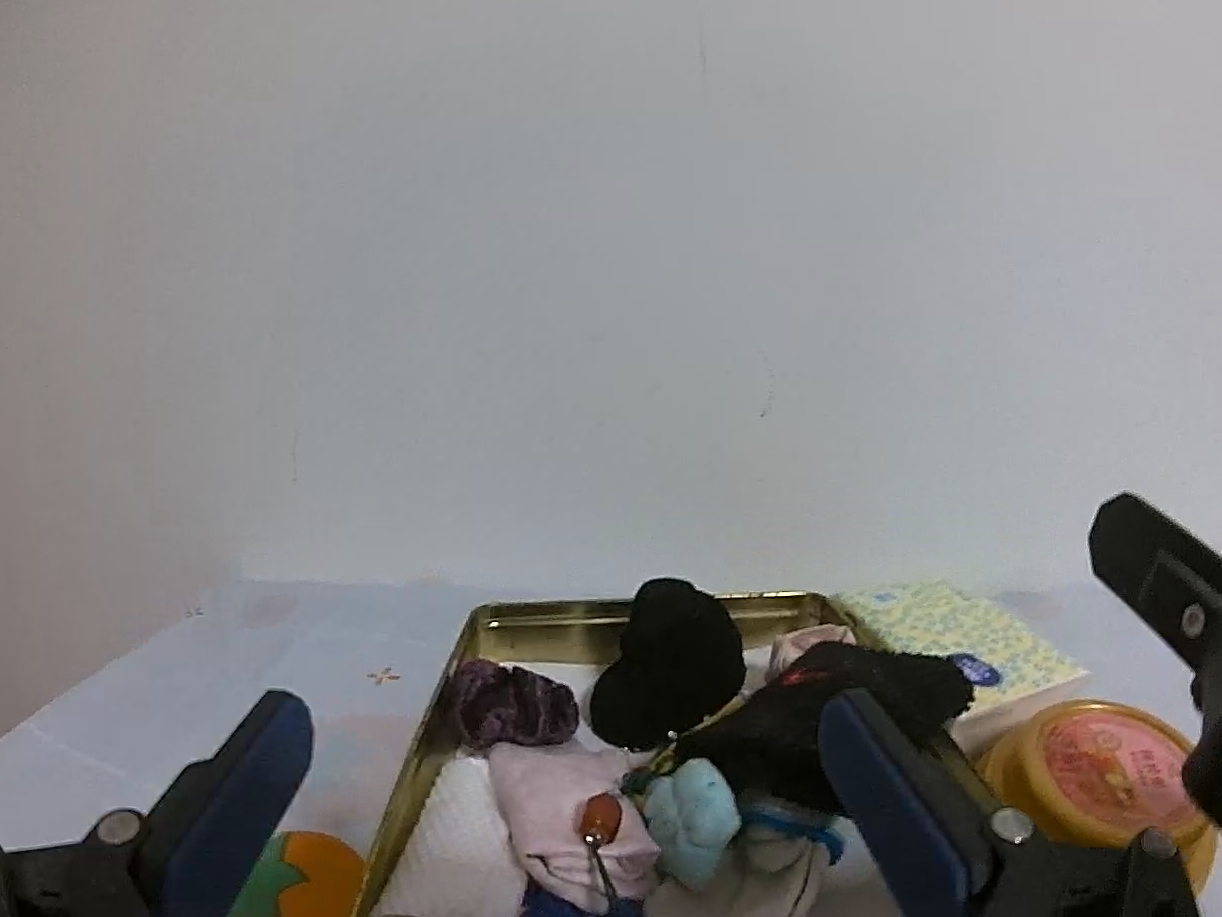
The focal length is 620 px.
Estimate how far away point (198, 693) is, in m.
0.313
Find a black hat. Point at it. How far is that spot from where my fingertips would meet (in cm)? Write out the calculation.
Where the fingertips would meet: at (565, 682), depth ≈ 13.1 cm
Black hat: at (679, 666), depth ≈ 24.9 cm
Ahead = object depth - fingertip depth = 24.9 - 13.1 = 11.8 cm
Right of the fingertips ≈ 4.7 cm
Down from the fingertips ≈ 2.5 cm
Distance = √(ahead² + right² + down²) = √(11.8² + 4.7² + 2.5²) = 12.9 cm
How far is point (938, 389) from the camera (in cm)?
36.2
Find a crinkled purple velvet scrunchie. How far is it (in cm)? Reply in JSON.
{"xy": [494, 702], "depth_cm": 24.0}
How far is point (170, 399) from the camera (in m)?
0.452
